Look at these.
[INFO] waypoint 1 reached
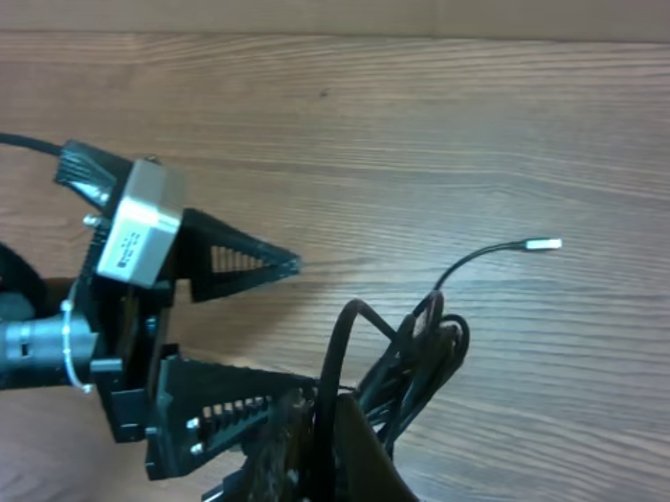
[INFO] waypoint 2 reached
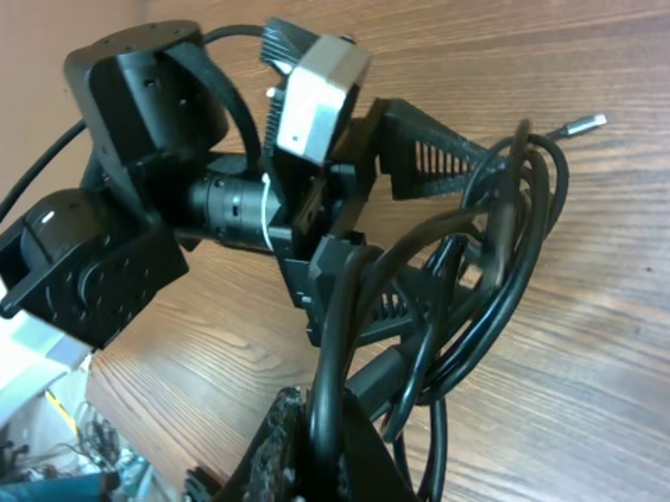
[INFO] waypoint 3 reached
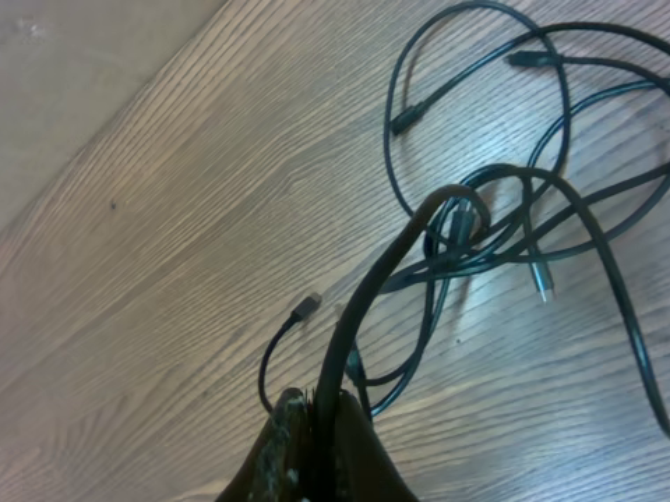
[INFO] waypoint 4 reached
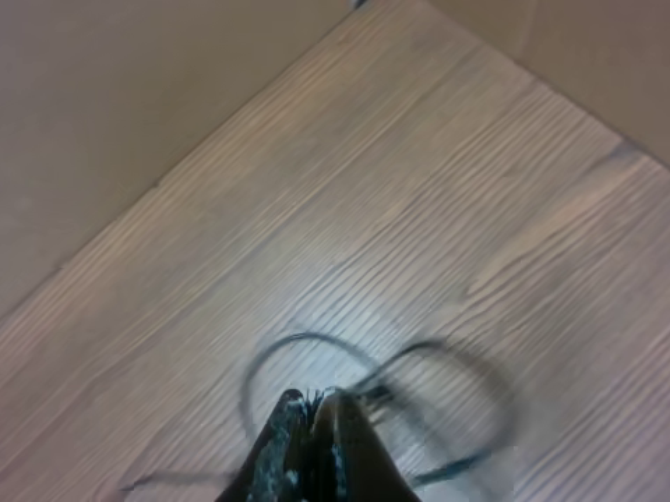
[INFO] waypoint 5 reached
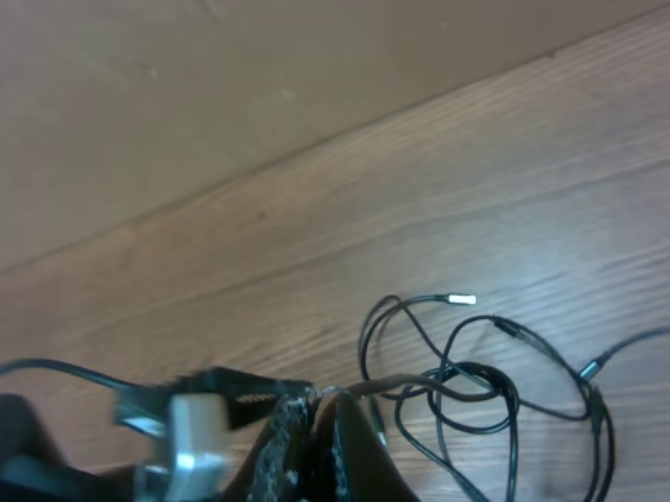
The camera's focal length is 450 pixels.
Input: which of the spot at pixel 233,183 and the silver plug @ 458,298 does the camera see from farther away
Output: The spot at pixel 233,183.
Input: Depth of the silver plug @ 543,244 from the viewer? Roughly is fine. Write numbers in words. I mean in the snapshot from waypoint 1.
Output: Forty-three centimetres.
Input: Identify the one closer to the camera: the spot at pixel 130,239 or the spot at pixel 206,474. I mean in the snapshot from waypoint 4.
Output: The spot at pixel 206,474.
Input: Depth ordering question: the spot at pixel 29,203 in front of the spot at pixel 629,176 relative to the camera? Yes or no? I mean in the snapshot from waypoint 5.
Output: No.
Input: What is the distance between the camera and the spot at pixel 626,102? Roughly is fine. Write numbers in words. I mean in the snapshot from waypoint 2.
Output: Thirty-five centimetres.
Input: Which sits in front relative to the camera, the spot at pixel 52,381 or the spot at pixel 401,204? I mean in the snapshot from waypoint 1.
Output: The spot at pixel 52,381.
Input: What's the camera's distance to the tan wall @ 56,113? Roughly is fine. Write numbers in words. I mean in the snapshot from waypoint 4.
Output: Forty-four centimetres.
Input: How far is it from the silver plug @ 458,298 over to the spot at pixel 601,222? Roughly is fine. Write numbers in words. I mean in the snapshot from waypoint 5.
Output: Sixteen centimetres.
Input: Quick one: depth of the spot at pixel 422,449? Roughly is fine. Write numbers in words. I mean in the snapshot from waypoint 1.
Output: Forty-one centimetres.
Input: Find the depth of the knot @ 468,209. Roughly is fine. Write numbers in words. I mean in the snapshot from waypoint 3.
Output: Thirty-two centimetres.
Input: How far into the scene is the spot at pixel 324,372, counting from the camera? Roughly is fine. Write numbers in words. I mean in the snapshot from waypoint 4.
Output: Forty-nine centimetres.
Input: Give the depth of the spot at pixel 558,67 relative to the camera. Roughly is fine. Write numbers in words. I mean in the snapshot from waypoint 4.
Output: Fifty-two centimetres.
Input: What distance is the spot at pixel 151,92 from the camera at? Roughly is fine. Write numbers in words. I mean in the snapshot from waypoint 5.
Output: Fifty centimetres.
